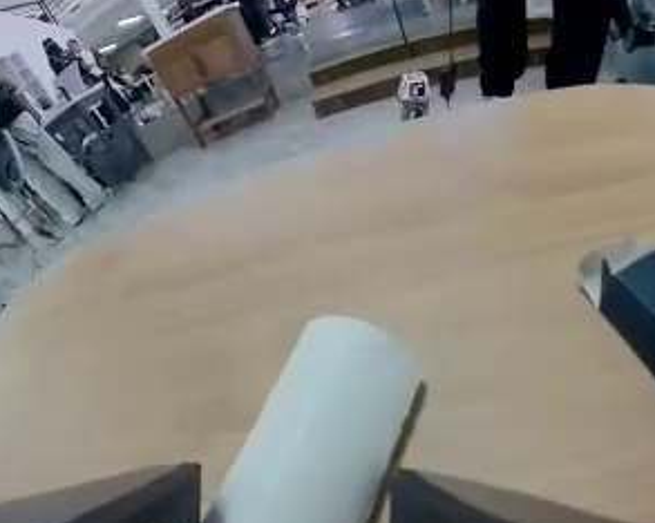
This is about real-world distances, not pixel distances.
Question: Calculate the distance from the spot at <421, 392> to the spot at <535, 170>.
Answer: 6.6 inches

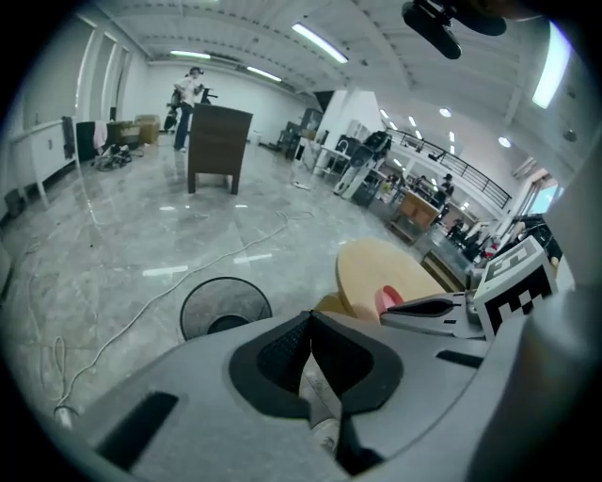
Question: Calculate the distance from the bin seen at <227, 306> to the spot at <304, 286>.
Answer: 16.1 inches

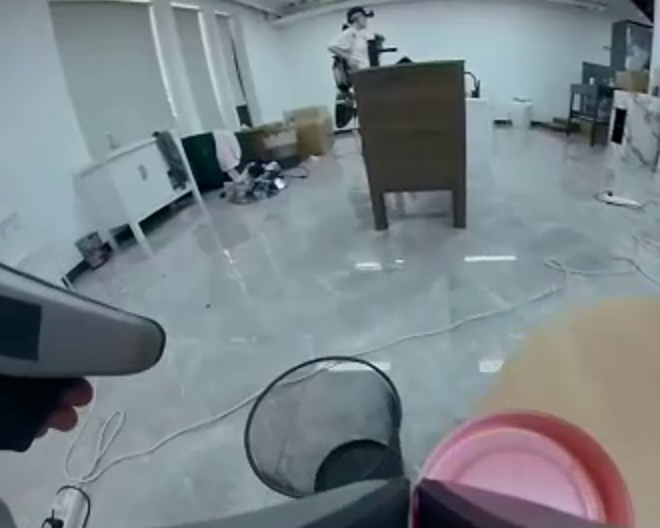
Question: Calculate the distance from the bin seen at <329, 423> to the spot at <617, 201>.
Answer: 80.0 inches

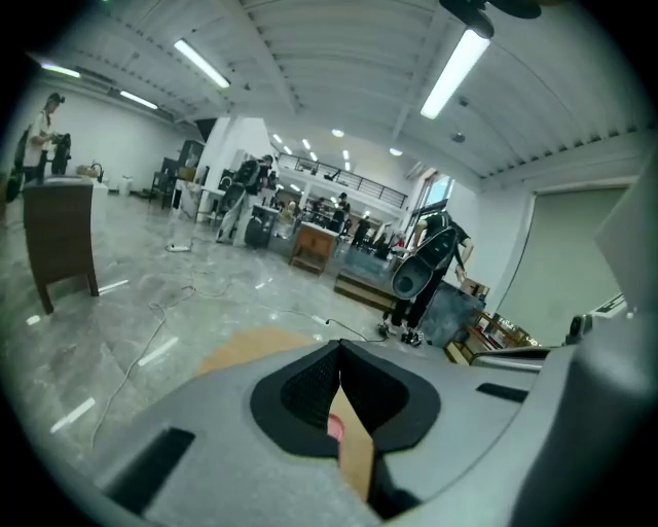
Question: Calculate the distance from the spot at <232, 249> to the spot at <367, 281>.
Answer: 87.6 inches

